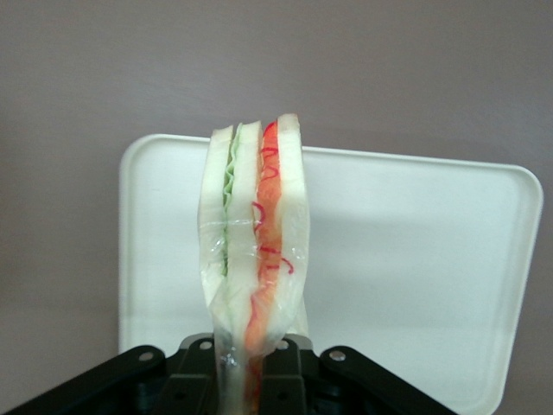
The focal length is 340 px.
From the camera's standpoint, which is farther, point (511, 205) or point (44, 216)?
point (511, 205)

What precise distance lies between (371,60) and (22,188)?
12.75 inches

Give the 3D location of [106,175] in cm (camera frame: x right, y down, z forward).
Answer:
(-15.1, -3.2, 29.2)

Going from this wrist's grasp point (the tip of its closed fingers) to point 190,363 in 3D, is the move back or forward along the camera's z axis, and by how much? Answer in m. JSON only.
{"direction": "back", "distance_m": 0.056}

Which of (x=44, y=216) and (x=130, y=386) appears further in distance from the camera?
(x=44, y=216)

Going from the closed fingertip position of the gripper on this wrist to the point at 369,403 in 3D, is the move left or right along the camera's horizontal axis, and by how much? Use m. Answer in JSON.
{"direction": "right", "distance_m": 0.037}

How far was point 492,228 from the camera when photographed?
0.320m

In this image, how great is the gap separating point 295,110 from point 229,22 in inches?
3.56

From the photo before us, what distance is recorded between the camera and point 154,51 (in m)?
0.279

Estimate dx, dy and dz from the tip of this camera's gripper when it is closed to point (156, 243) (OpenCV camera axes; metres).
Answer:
(-0.098, -0.024, 0.137)

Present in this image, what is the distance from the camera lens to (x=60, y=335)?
0.312m

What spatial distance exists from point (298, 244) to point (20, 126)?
0.949 feet

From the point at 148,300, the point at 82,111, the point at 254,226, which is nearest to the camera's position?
the point at 254,226

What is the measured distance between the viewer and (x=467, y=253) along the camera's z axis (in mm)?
322

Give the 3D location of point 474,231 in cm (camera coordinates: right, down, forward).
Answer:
(18.8, 1.8, 31.9)

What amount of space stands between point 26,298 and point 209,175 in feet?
0.920

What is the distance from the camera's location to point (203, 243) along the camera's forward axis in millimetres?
125

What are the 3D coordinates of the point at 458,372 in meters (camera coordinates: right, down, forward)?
(0.184, 0.165, 0.342)

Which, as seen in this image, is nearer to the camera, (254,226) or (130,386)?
(130,386)

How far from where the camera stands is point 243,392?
4.19 inches

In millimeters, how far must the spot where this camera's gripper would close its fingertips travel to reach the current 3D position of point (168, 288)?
171

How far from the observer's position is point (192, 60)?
0.282 m

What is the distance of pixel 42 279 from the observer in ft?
0.993

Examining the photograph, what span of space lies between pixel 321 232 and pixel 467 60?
0.199 metres

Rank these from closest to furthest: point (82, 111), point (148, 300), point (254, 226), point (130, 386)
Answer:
point (130, 386)
point (254, 226)
point (82, 111)
point (148, 300)

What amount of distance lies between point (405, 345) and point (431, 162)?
0.593 feet

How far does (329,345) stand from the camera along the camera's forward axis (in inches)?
12.89
